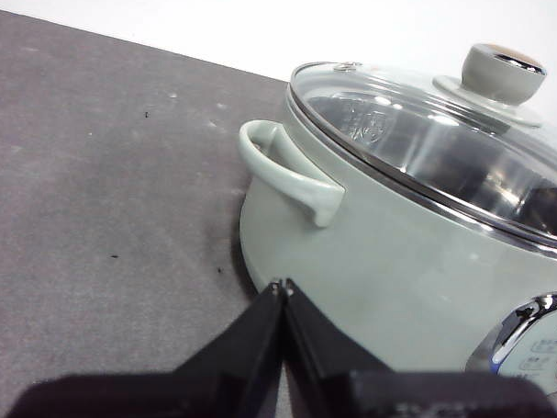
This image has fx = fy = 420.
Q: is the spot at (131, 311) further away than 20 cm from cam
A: yes
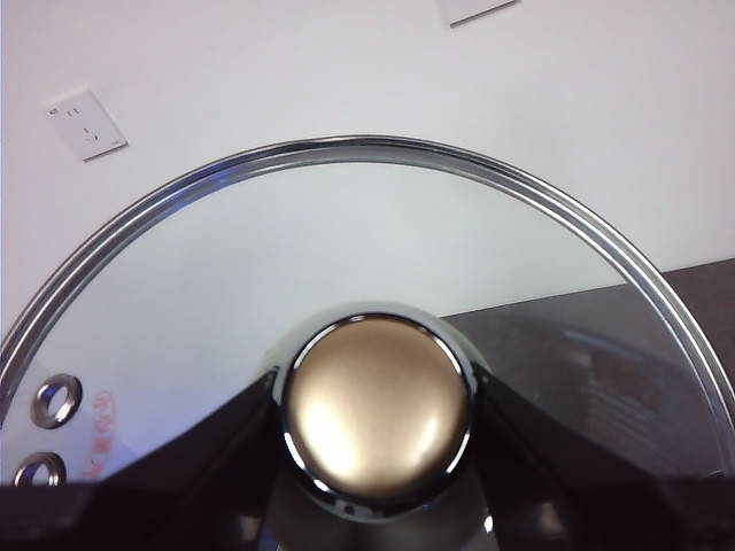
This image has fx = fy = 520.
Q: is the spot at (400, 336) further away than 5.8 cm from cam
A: yes
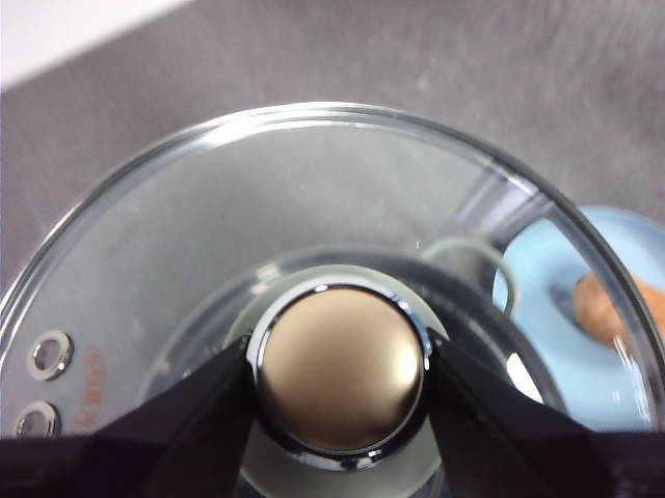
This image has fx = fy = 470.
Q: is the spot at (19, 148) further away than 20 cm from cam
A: yes
